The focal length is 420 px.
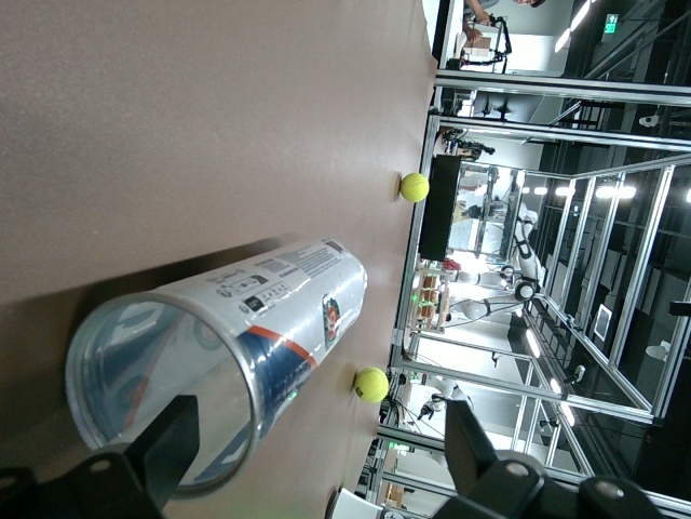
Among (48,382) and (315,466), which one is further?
(315,466)

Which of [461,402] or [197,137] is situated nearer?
[461,402]

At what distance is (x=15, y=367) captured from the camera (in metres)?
0.130

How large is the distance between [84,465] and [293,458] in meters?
0.398

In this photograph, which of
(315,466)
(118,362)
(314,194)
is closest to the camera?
(118,362)

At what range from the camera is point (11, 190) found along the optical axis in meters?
0.119

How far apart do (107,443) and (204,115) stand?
0.496 feet

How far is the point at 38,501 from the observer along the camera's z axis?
0.100 metres

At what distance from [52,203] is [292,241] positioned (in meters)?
0.223

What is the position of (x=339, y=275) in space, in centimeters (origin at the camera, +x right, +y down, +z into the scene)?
(-0.6, 0.7, 26.3)

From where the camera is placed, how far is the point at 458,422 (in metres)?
0.133

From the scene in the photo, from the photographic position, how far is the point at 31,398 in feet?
0.451

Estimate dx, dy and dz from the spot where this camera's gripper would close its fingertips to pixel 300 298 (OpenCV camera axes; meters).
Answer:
(-0.013, -0.046, 0.035)

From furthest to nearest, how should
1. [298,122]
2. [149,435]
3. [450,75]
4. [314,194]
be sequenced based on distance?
1. [450,75]
2. [314,194]
3. [298,122]
4. [149,435]

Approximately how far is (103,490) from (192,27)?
0.180 metres

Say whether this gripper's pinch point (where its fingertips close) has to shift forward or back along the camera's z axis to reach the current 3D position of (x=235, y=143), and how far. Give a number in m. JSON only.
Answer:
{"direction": "forward", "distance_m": 0.072}

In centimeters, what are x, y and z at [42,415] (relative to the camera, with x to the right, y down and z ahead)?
(-10.5, 5.2, 14.2)

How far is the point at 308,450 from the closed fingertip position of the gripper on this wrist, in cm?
40.6

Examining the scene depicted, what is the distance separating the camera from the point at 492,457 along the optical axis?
114mm

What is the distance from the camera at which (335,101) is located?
40.0 centimetres

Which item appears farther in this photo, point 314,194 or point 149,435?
point 314,194

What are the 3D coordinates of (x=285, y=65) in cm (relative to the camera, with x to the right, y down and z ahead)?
(-4.3, -13.4, 28.1)

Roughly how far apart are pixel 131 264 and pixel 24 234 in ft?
0.159

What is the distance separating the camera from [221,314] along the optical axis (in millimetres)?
148

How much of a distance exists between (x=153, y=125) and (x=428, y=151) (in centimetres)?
181.0

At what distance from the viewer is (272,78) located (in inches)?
10.44

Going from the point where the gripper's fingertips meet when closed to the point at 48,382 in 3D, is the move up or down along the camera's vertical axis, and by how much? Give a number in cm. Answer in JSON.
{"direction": "up", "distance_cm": 2.2}
